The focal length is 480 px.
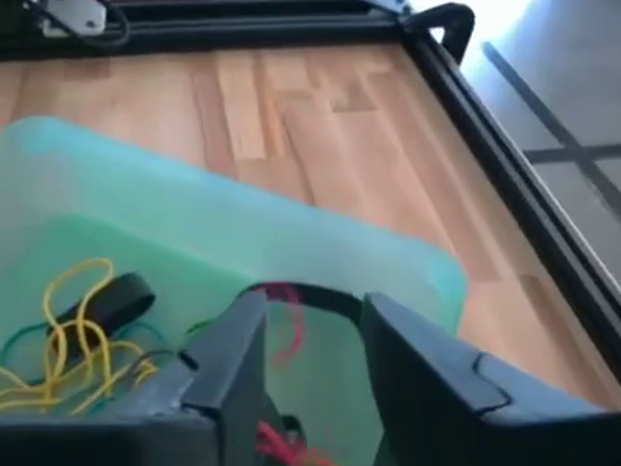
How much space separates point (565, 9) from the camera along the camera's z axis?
2557 millimetres

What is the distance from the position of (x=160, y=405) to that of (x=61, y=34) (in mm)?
438

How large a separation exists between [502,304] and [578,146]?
1778mm

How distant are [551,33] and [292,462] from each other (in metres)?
2.660

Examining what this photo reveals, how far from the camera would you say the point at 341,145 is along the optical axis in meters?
0.378

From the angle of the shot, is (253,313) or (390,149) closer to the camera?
(253,313)

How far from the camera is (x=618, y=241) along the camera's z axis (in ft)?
5.006

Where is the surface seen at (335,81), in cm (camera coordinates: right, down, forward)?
(2.2, -13.5, 43.4)

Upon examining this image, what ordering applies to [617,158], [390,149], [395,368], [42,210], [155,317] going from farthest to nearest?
1. [617,158]
2. [390,149]
3. [42,210]
4. [155,317]
5. [395,368]

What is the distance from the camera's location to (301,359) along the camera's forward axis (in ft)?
0.855

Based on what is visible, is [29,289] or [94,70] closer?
[29,289]

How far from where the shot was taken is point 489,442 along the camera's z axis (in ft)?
0.196

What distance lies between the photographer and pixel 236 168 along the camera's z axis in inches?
13.74

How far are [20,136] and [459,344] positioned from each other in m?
0.261

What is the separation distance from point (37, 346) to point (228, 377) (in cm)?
22.6

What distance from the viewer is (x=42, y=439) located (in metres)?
0.032

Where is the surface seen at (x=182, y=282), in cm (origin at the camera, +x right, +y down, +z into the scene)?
(-7.6, 2.9, 28.1)

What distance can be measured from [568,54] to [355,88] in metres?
2.250

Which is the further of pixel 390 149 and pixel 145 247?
pixel 390 149

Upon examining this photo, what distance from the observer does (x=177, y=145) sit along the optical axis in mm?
359

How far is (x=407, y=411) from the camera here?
0.084 meters

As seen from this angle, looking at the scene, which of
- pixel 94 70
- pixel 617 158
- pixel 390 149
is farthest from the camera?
pixel 617 158

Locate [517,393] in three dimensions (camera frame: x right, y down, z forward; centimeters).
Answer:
(2.7, 2.1, 6.5)
